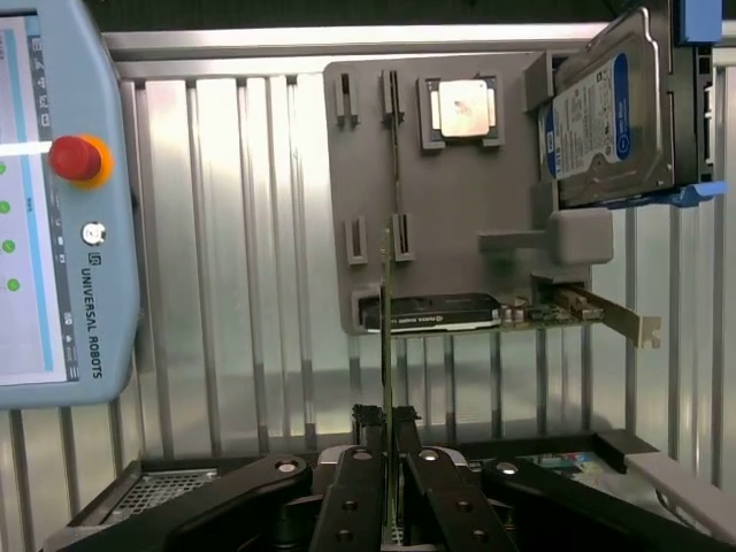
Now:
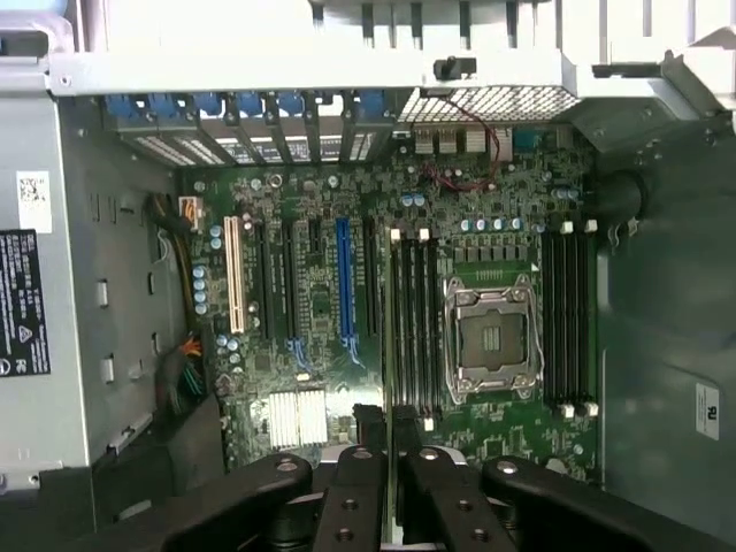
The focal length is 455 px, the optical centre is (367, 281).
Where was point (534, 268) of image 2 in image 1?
out of view
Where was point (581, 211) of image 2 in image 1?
hidden
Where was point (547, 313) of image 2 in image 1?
out of view
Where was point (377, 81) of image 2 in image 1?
out of view
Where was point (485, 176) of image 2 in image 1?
hidden
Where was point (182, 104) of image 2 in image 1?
out of view
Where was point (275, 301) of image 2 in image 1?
out of view
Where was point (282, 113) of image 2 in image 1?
out of view
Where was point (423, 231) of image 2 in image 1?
out of view
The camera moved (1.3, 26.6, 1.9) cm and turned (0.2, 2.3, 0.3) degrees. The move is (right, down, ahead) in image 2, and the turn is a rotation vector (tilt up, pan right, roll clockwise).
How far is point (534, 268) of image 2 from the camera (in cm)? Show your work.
In image 1: out of view, so can't triangulate
Depth by eye ~ 37.0 cm
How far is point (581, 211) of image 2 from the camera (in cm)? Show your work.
In image 1: hidden, so can't triangulate
Depth by eye ~ 37.0 cm
